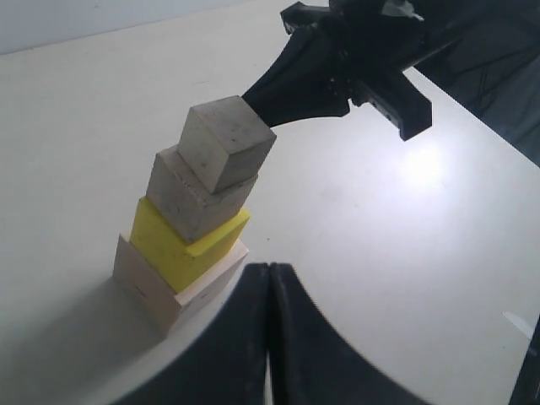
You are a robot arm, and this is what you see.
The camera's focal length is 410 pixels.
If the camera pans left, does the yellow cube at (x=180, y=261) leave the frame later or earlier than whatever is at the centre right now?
later
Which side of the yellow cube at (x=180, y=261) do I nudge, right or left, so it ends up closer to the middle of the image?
left
